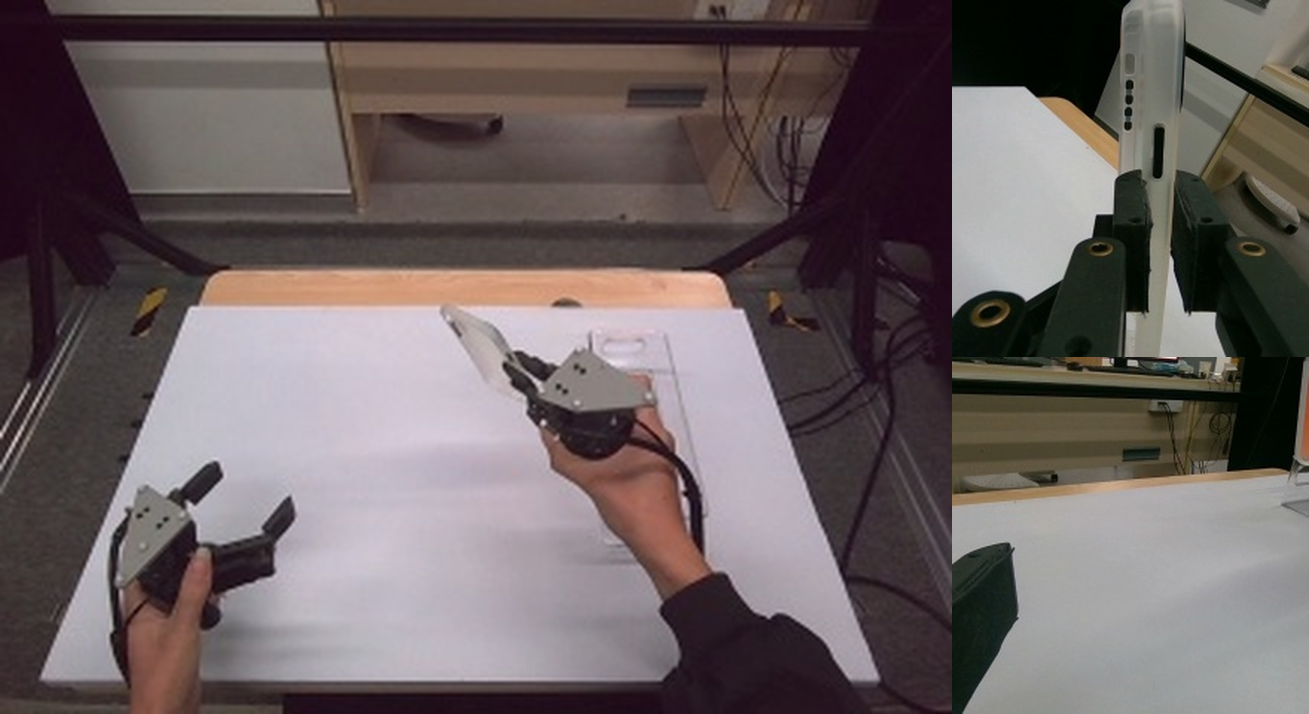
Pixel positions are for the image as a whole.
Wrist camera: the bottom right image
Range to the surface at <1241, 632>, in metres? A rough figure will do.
~0.24 metres
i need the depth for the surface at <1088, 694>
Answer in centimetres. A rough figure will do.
~19 centimetres
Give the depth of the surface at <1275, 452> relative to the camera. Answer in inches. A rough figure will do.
~51 inches
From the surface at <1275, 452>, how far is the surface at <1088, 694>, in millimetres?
~1333 millimetres
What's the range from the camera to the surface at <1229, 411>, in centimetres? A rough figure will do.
~171 centimetres
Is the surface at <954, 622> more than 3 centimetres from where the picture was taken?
yes
